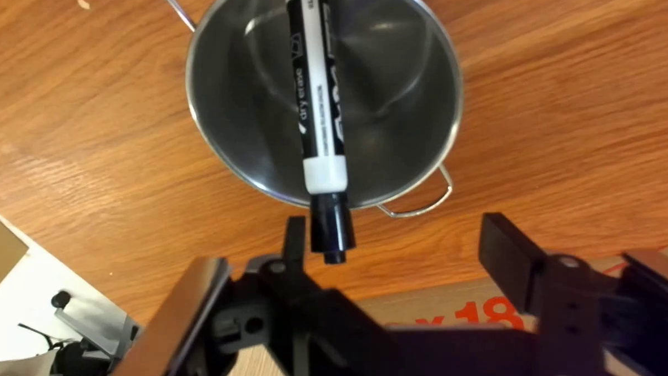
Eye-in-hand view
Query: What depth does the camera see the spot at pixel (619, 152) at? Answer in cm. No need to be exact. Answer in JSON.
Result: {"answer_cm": 22}
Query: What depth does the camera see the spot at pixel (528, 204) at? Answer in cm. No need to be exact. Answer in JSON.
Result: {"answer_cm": 25}
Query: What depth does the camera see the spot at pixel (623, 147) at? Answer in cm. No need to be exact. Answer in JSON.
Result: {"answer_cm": 22}
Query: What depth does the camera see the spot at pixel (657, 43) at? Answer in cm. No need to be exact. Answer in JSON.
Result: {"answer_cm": 18}
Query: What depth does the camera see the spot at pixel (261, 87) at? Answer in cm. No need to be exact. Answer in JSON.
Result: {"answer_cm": 21}
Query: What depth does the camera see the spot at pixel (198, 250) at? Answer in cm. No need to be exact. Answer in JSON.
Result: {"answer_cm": 31}
